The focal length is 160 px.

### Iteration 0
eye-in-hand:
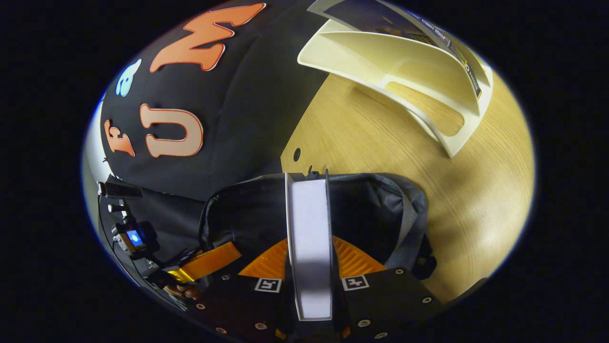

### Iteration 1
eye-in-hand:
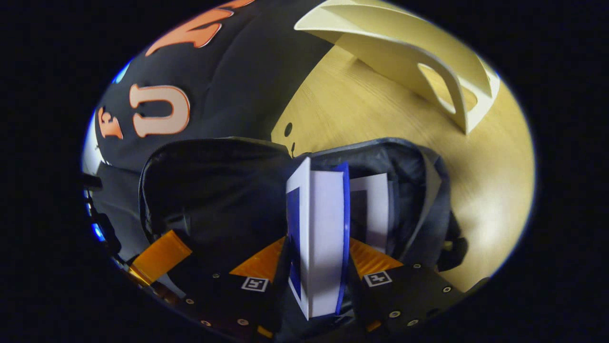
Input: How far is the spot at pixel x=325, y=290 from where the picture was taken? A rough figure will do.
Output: Somewhere near 75 mm.
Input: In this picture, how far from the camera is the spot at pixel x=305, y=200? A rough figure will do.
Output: It's roughly 88 mm from the lens.
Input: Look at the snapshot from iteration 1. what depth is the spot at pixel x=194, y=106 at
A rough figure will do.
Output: The spot at pixel x=194, y=106 sits about 365 mm away.
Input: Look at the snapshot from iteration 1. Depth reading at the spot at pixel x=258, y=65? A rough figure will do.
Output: It's roughly 326 mm from the lens.
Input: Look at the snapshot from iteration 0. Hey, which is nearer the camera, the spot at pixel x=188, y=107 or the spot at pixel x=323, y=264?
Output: Pretty sure it's the spot at pixel x=323, y=264.
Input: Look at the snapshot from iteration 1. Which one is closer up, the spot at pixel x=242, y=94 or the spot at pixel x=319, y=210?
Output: The spot at pixel x=319, y=210, it seems.
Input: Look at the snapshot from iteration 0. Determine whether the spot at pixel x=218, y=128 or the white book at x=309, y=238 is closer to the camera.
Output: The white book at x=309, y=238 is closest.
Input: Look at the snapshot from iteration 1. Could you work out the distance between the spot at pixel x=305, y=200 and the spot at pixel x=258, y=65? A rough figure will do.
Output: I'd say 482 mm.
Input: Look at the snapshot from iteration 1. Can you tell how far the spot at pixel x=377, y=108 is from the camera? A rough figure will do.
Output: 205 mm from the camera.
